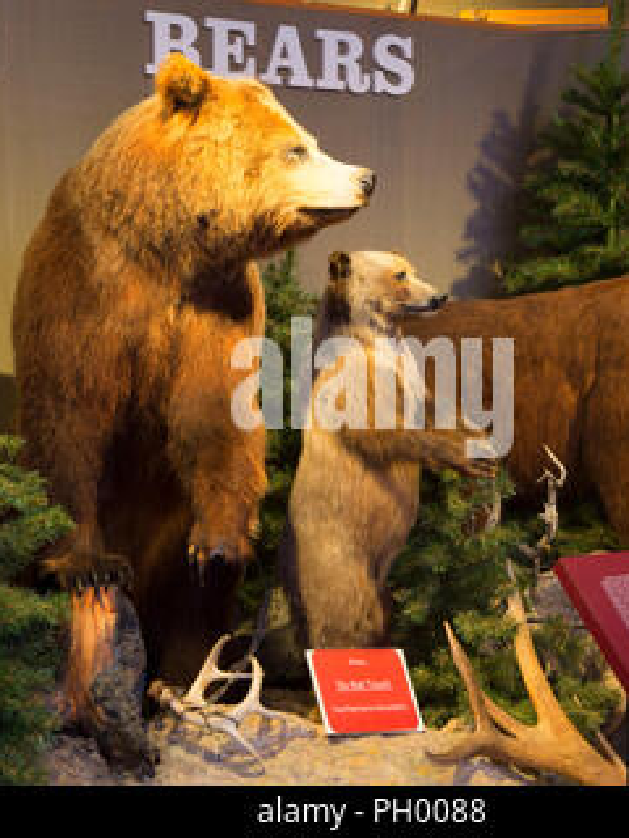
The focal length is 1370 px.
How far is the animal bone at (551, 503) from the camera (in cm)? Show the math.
Edge pixels: (554, 452), (544, 554)
Actual size ≈ 31.6 cm
Apparent size = √((554 - 544)² + (554 - 452)²) = 102 px
Distance from the camera = focal length · actual size / apparent size = 1370 · 31.6 / 102 = 424.4 cm
